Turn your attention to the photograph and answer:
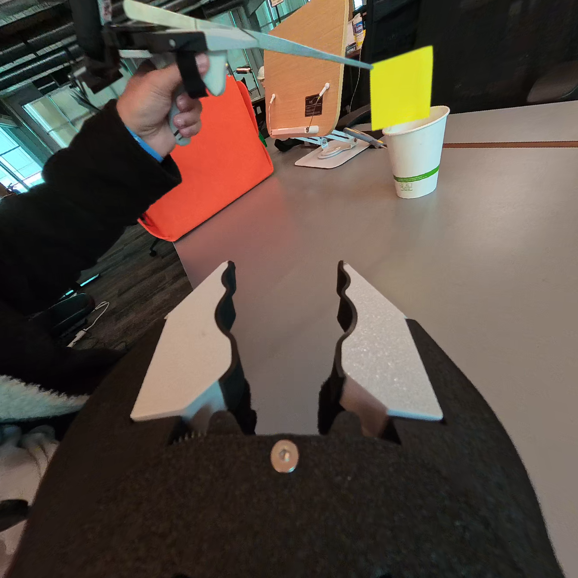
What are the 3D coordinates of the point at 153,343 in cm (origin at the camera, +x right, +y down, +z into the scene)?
(-4.5, 1.8, 8.1)

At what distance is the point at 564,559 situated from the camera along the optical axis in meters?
0.13

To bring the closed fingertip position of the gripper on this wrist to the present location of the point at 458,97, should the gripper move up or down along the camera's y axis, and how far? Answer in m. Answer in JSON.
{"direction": "up", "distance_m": 0.636}

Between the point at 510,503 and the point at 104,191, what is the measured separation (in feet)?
1.43

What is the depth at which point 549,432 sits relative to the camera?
6.41 inches

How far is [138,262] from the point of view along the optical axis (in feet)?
9.18

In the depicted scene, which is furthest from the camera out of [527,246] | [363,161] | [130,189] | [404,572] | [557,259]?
[363,161]

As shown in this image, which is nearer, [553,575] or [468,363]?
[553,575]

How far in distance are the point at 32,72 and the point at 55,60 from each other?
482mm

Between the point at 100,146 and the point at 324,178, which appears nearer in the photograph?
the point at 100,146

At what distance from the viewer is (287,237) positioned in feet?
1.60

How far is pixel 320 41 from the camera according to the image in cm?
50.2

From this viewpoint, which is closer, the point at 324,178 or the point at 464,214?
the point at 464,214

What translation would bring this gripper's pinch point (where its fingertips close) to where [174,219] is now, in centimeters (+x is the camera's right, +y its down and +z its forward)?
(-31.7, -17.9, 52.2)

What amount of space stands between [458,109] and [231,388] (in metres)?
1.18

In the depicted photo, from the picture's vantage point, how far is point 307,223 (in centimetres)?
49.6

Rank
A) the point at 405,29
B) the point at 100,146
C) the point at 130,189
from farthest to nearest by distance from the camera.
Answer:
the point at 405,29
the point at 130,189
the point at 100,146

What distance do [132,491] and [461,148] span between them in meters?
0.65

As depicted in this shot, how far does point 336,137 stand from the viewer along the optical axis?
0.65 m

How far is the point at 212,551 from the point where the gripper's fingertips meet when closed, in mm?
128

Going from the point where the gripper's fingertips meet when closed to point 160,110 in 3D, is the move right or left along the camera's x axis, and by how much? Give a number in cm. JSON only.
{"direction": "left", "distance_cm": 15.5}

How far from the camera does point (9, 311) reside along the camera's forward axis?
296mm

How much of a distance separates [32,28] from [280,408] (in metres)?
7.34

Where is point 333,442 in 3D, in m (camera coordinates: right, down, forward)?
(0.009, 0.033, 0.052)

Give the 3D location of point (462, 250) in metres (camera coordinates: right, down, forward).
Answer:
(0.213, -0.047, 0.297)

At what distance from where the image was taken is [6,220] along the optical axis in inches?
11.67

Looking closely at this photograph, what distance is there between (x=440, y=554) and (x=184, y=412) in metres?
0.06
